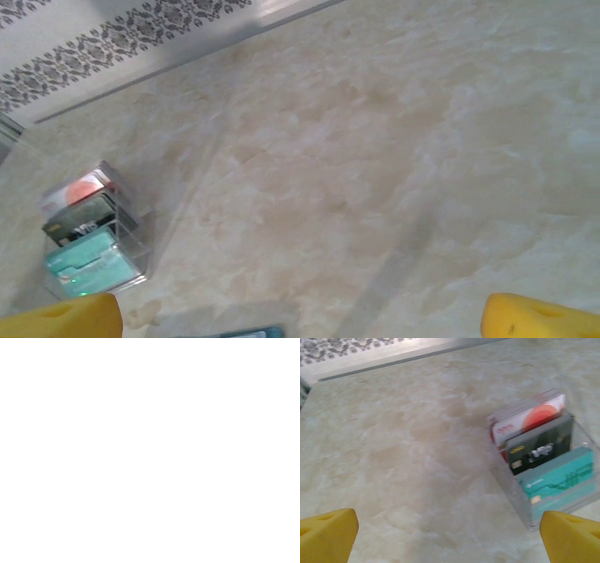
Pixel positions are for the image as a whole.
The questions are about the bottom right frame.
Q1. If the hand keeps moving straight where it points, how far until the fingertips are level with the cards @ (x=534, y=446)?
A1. Roughly 12.1 cm.

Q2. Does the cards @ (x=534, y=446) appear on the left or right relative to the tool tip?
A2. Right.

